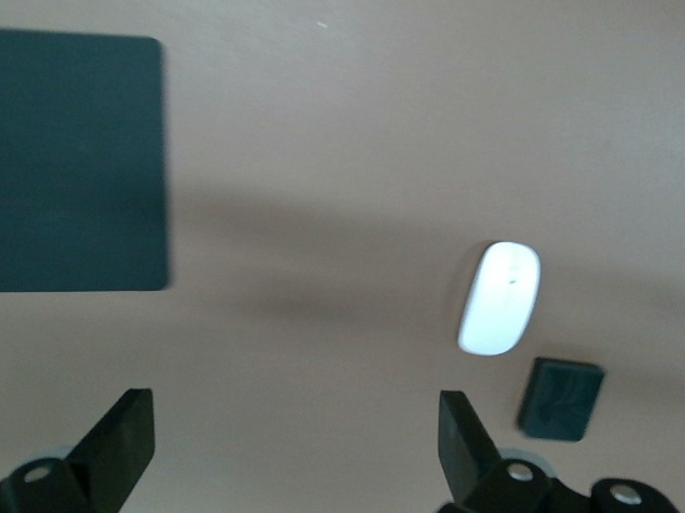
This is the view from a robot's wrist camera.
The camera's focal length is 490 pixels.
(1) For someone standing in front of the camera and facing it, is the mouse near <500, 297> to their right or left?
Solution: left
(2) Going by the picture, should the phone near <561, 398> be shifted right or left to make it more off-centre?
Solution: right
